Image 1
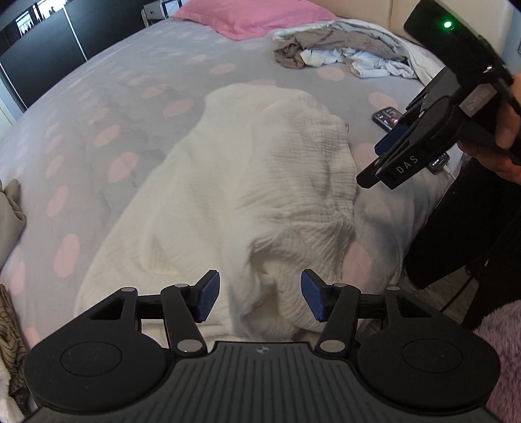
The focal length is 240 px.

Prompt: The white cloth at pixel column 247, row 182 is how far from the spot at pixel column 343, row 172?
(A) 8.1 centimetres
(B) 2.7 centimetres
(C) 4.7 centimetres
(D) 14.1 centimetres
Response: (D) 14.1 centimetres

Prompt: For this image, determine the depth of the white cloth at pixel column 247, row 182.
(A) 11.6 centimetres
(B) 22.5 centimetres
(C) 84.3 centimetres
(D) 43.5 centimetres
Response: (B) 22.5 centimetres

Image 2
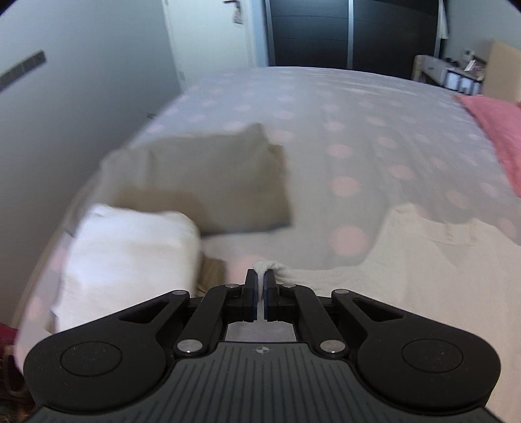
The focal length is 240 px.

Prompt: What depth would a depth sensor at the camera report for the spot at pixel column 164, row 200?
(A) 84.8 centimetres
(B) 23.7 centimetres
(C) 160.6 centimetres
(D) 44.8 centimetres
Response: (D) 44.8 centimetres

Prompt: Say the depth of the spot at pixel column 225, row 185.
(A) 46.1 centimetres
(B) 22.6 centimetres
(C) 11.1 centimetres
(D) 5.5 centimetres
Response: (A) 46.1 centimetres

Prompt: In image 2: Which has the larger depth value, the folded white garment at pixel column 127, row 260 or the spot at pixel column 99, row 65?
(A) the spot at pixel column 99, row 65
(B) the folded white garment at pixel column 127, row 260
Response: (A) the spot at pixel column 99, row 65

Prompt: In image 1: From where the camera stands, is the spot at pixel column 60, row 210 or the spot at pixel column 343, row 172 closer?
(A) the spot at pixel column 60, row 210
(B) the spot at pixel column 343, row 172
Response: (B) the spot at pixel column 343, row 172

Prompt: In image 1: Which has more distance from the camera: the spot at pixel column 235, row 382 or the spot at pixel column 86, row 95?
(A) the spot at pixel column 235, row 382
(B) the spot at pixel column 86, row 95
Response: (B) the spot at pixel column 86, row 95

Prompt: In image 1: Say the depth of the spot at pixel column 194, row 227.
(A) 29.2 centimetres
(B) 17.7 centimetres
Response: (A) 29.2 centimetres

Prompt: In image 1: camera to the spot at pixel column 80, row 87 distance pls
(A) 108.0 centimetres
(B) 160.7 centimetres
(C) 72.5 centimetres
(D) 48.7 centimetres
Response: (C) 72.5 centimetres

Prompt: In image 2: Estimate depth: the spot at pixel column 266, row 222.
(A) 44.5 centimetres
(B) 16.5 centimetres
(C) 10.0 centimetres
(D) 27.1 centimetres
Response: (A) 44.5 centimetres

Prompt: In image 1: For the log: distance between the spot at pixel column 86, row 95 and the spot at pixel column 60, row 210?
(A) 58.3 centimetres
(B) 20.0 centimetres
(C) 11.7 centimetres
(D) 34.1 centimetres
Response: (A) 58.3 centimetres

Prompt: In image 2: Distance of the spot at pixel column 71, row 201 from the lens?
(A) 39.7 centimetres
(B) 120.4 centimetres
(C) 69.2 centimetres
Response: (B) 120.4 centimetres

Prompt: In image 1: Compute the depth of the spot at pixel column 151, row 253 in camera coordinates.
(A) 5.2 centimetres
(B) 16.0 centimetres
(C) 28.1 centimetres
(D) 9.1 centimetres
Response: (C) 28.1 centimetres

